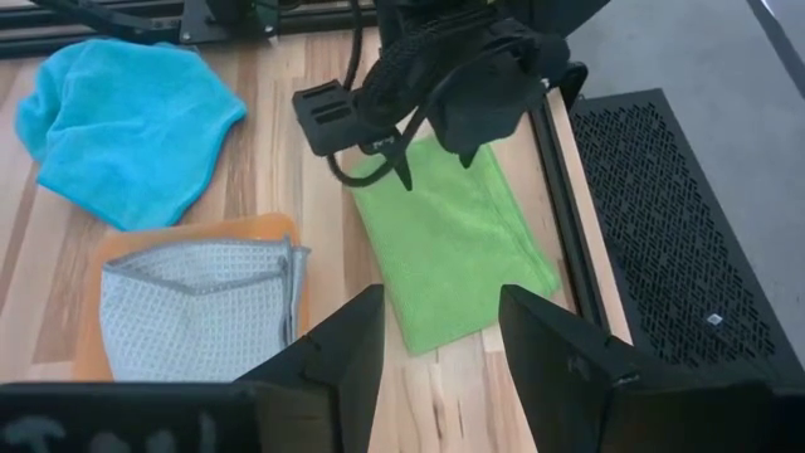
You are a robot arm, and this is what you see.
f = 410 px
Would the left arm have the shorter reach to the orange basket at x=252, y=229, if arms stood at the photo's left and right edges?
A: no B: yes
B
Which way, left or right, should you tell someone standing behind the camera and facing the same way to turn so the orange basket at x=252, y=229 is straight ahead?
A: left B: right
A
